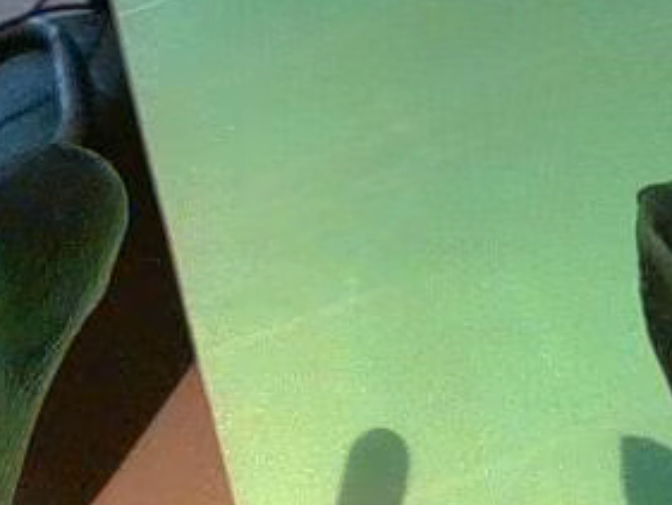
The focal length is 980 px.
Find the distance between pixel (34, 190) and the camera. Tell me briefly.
About 0.088 m from the camera.

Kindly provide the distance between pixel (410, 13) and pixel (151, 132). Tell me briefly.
Somewhere around 0.101 m.

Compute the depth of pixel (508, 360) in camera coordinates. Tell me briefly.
It's about 0.249 m away.

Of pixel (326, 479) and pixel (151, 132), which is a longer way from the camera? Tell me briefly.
The more distant is pixel (151, 132).

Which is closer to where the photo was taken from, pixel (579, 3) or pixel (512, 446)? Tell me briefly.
Pixel (512, 446), I think.

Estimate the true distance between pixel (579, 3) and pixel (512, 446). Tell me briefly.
Close to 0.164 m.

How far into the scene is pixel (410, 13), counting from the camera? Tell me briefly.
Its depth is about 0.343 m.

